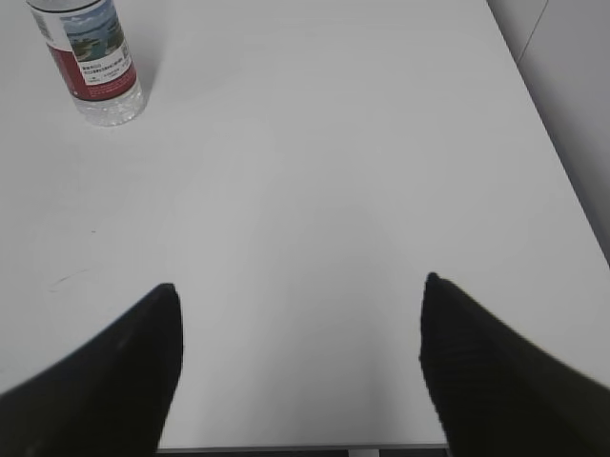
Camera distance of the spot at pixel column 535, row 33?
54.3 cm
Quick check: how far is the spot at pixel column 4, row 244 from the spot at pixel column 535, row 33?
57.9 cm
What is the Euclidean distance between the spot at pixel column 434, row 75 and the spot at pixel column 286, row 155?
21.1 cm
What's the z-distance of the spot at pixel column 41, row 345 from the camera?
33.1 cm
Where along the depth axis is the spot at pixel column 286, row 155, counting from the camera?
45.1 cm
